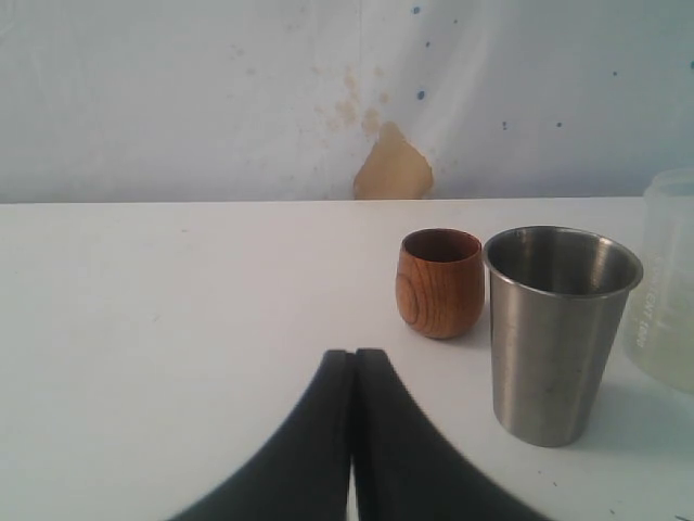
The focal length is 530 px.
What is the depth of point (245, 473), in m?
0.070
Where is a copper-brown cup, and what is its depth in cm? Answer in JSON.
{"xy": [438, 282], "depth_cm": 40.6}
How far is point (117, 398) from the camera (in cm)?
39.4
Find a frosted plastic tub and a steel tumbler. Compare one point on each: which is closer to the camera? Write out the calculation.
Frosted plastic tub: at (672, 282), depth ≈ 36.3 cm
Steel tumbler: at (558, 325), depth ≈ 29.4 cm
Depths: 29.4 < 36.3
Closer to the camera: steel tumbler
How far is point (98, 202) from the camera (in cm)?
77.7
